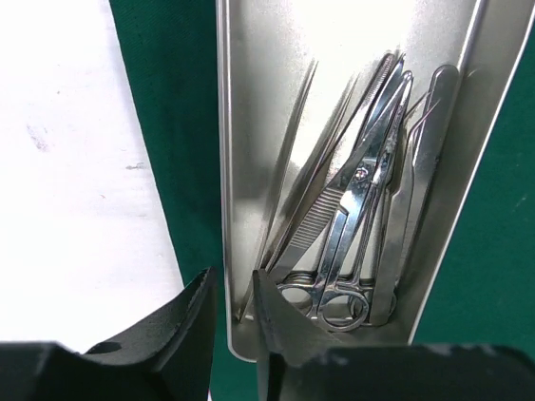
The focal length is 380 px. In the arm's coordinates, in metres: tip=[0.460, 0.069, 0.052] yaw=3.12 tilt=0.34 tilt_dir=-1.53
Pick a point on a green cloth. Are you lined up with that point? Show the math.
Green cloth: pixel (492, 295)
Where the gripper would land: (240, 233)
Offset right in the image ≈ 0.133 m
Offset up in the image ≈ -0.038 m
Image right, in the arm's axes = (cos(yaw), sin(yaw)) = (cos(3.12), sin(3.12)) = (-1.000, 0.022)
Image up, in the arm's axes = (-sin(yaw), cos(yaw)) = (-0.022, -1.000)
Move = offset right × image right + offset up × image up = 0.133 × (-1.000, 0.022) + (-0.038) × (-0.022, -1.000) = (-0.132, 0.041) m
New position = tip + move = (0.460, 0.069) + (-0.132, 0.041) = (0.328, 0.110) m
Length of the move = √((-0.132)² + 0.041²) = 0.138 m
Lined up (within 0.02 m)? 0.138 ≥ 0.02, so no
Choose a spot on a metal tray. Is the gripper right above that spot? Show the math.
Metal tray: pixel (271, 38)
Where the gripper would land: (240, 233)
Offset right in the image ≈ 0.012 m
Offset up in the image ≈ 0.082 m
Image right, in the arm's axes = (cos(yaw), sin(yaw)) = (cos(3.12), sin(3.12)) = (-1.000, 0.022)
Image up, in the arm's axes = (-sin(yaw), cos(yaw)) = (-0.022, -1.000)
Move = offset right × image right + offset up × image up = 0.012 × (-1.000, 0.022) + 0.082 × (-0.022, -1.000) = (-0.014, -0.082) m
New position = tip + move = (0.460, 0.069) + (-0.014, -0.082) = (0.446, -0.013) m
Length of the move = √((-0.014)² + (-0.082)²) = 0.083 m
Lined up (within 0.02 m)? 0.083 ≥ 0.02, so no
